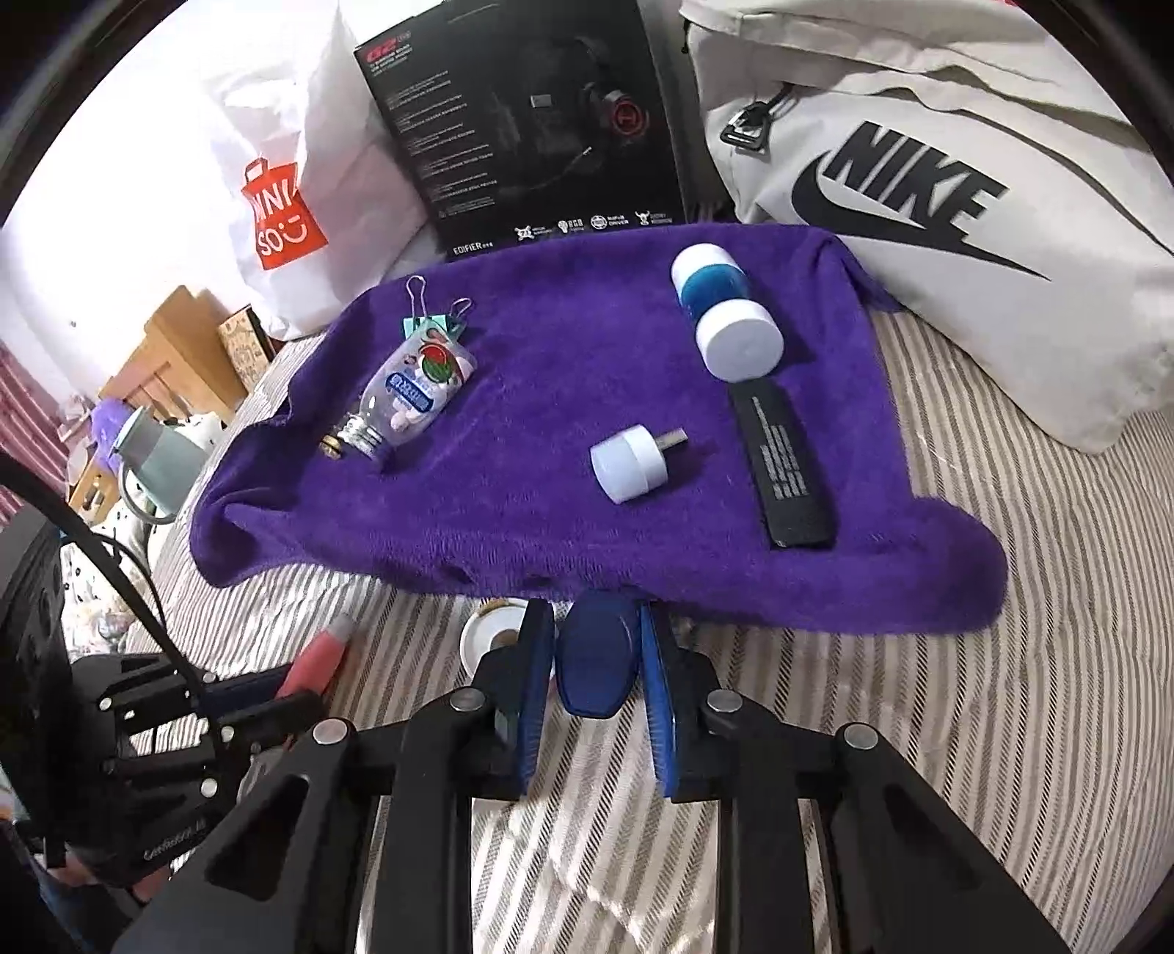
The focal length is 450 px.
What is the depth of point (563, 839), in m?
0.113
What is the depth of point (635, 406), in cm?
19.7
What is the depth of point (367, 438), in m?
0.198
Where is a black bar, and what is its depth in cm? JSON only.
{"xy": [789, 470], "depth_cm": 14.8}
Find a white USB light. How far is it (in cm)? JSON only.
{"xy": [630, 461], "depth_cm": 15.6}
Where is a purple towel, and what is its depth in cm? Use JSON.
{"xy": [573, 366], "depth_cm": 22.2}
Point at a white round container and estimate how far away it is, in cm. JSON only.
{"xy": [493, 630], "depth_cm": 13.5}
